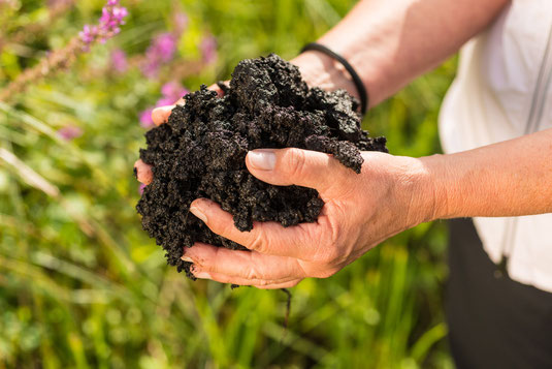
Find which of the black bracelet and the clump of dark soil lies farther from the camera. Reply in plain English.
Of the black bracelet and the clump of dark soil, the one farther from the camera is the black bracelet.
